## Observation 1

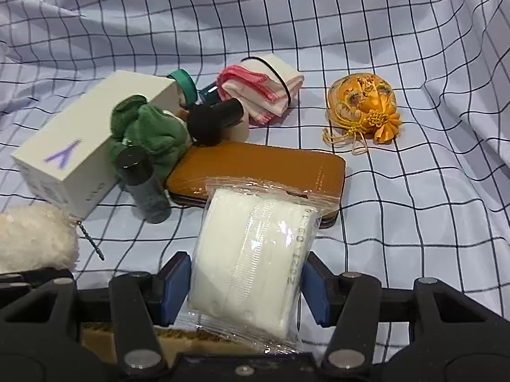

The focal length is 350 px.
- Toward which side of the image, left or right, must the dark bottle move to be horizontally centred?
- Right.
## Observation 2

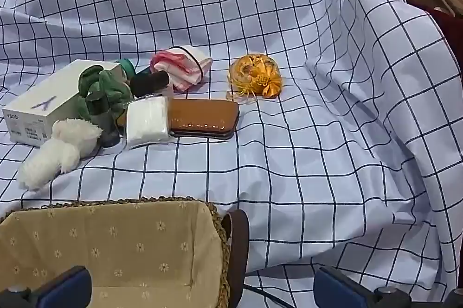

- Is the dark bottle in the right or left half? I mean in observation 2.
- Left.
